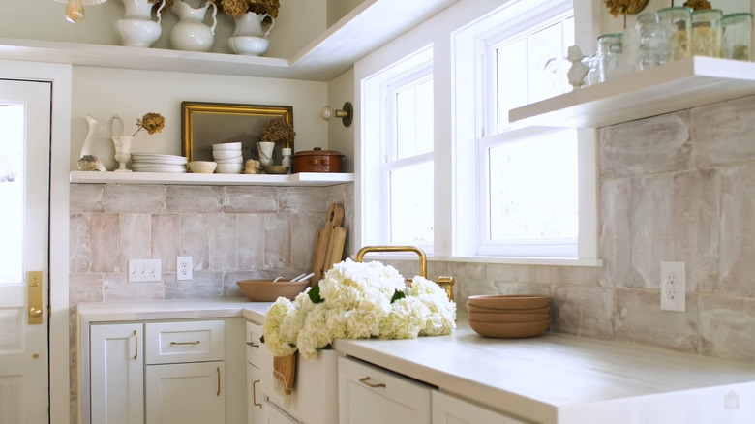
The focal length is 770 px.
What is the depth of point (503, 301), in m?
2.22
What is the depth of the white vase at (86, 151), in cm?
376.0
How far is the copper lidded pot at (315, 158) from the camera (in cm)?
382.2
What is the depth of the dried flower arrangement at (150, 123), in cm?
370.7
